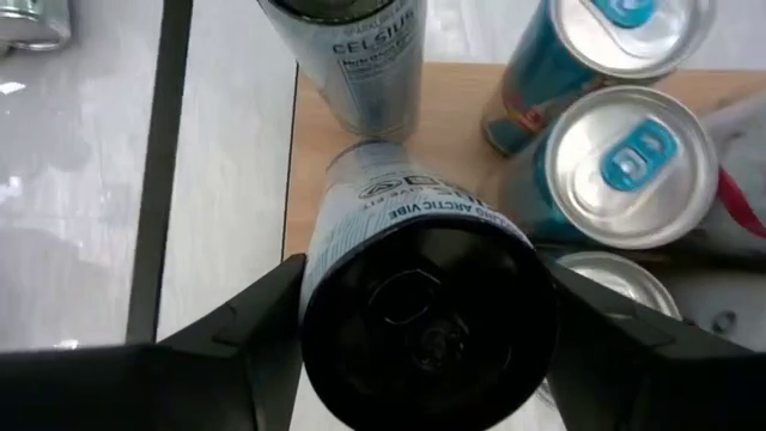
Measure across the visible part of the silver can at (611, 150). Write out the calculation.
Actual span ≈ 5.1 cm
Endpoints: (603, 243), (617, 87)
Apparent span = √((617 - 603)² + (243 - 87)²) = 157 px
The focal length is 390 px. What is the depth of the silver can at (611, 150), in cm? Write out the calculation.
Depth = focal length × actual span / apparent span = 390 × 5.1 / 157 = 12.7 cm
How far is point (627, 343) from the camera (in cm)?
6.5
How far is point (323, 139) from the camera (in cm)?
26.9
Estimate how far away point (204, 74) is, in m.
0.33
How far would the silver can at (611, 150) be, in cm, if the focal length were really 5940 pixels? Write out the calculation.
Depth = focal length × actual span / apparent span = 5940 × 5.1 / 157 = 193.0 cm
